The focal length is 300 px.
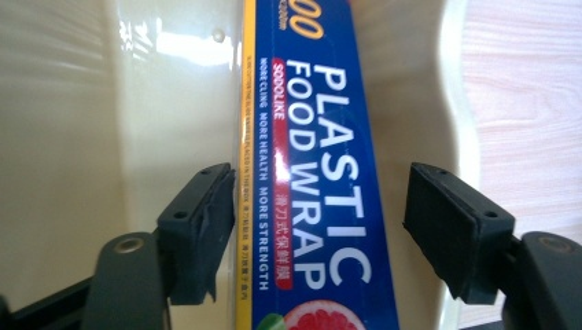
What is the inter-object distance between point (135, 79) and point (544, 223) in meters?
0.422

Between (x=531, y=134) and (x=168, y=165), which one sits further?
(x=531, y=134)

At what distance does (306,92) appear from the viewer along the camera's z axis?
0.097 meters

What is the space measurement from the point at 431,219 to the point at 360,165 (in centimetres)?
2.6

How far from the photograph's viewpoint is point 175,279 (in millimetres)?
71

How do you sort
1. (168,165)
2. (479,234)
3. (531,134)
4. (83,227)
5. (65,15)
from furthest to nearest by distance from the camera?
(531,134) > (168,165) > (83,227) > (65,15) > (479,234)

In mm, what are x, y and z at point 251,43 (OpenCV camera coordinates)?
(-13, -41, 99)

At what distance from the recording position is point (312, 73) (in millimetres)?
101

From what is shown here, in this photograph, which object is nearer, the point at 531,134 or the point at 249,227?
the point at 249,227

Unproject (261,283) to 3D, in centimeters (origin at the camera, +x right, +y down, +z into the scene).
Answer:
(-0.8, 3.2, 8.0)

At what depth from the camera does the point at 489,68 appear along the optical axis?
0.871 feet

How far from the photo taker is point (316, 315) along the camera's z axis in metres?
0.080

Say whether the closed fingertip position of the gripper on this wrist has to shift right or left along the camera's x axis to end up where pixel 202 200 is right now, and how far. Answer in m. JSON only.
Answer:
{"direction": "left", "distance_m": 0.033}

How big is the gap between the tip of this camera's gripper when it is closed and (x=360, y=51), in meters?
0.057

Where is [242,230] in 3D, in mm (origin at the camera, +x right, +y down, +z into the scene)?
(-14, 18, 83)

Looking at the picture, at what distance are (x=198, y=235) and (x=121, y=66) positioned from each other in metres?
0.177

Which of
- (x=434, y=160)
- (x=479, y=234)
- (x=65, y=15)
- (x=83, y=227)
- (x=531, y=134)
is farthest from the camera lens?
(x=531, y=134)

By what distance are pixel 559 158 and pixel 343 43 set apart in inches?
12.85

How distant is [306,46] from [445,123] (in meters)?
0.055

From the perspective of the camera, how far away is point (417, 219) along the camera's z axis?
89mm

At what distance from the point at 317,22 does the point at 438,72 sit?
49 mm

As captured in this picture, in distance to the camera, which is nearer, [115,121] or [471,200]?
[471,200]

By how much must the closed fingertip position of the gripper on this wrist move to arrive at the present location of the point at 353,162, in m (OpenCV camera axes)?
(0.010, -0.008, -0.019)

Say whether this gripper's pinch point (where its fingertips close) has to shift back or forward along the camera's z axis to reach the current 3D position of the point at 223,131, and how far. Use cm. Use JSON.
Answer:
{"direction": "forward", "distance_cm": 11.0}

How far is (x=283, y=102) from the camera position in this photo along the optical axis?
0.310 feet

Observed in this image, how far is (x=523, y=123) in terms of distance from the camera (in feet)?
0.946

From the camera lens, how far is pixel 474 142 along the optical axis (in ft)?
0.320
